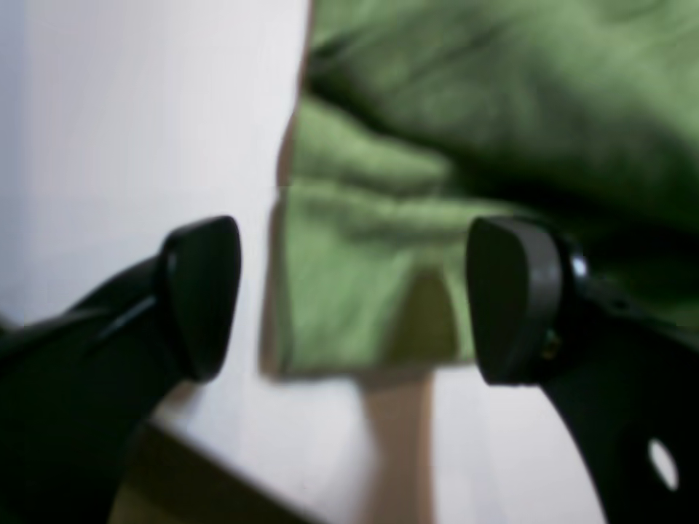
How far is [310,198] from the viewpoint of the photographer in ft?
0.47

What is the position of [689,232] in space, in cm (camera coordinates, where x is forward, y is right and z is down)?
(14.3, 12.6, -1.1)

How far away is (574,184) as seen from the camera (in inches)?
5.70

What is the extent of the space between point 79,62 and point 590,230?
0.19 m

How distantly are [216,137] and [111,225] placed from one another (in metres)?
0.05

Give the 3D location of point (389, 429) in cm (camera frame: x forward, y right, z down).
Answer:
(14.0, 1.4, 6.0)

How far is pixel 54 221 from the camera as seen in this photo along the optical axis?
0.13 metres

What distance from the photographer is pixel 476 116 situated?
0.486ft

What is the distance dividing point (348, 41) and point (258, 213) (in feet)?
0.24

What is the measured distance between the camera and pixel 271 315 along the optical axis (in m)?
0.14

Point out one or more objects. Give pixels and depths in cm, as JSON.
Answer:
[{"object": "table", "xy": [103, 109], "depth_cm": 13.9}]

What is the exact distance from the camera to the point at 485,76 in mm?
149

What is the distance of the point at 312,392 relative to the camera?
13.9cm

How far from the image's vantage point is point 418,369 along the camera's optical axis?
142 millimetres

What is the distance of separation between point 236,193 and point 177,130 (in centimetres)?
3.0
